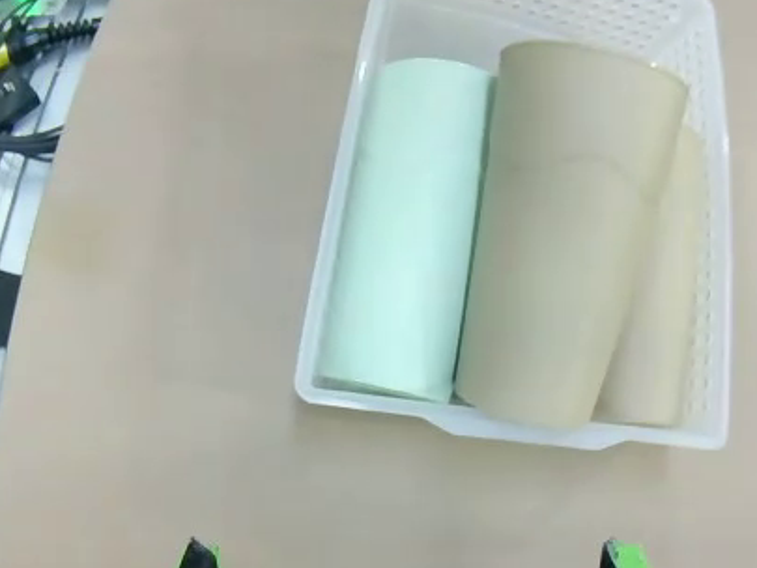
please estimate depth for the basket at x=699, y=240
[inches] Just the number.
13.6
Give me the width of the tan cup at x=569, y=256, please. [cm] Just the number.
7.4
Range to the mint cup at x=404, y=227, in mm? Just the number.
300
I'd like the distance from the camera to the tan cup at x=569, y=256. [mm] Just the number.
266
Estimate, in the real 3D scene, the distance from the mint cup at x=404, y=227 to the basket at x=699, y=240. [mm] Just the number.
166
